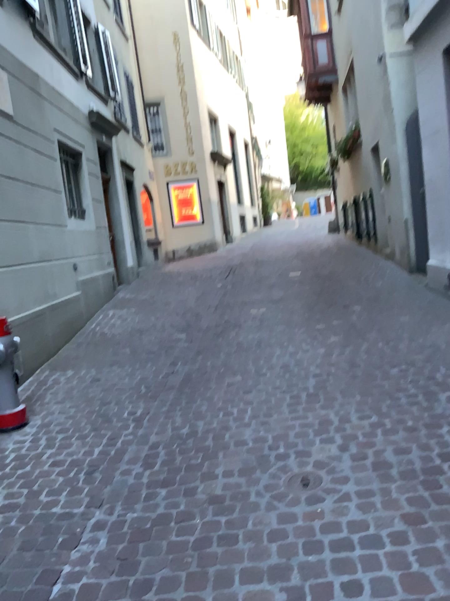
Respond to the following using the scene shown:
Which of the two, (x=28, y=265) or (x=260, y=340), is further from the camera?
(x=28, y=265)

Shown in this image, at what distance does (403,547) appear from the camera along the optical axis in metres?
1.74

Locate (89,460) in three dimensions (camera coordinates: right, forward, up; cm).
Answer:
(-75, 279, -93)

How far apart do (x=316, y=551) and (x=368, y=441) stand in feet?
2.54

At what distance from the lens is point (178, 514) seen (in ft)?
7.16

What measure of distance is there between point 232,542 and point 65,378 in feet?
8.60

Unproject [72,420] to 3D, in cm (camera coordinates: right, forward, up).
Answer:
(-101, 334, -84)

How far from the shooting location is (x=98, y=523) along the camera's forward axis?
2.22 meters

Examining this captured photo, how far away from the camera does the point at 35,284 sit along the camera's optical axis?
4.95 m

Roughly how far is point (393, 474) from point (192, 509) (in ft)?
2.92

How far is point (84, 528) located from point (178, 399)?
52.3 inches

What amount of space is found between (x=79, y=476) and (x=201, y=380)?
130 cm

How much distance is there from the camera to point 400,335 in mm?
3906

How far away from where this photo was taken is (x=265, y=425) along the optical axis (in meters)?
2.84

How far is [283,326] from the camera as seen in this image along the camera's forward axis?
4.73 metres

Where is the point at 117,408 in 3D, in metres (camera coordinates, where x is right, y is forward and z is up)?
(-0.74, 3.45, -0.79)

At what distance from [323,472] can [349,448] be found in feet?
0.74

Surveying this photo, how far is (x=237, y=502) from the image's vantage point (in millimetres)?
2176

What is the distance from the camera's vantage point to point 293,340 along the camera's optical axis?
427cm
